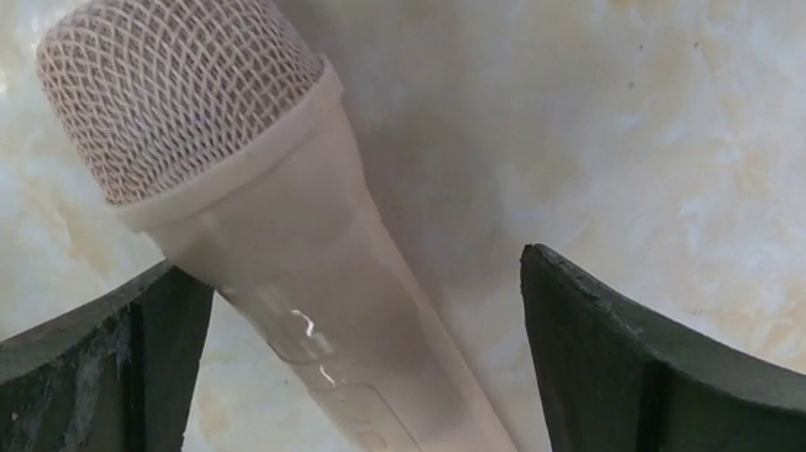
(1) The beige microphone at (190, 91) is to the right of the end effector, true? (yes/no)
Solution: no
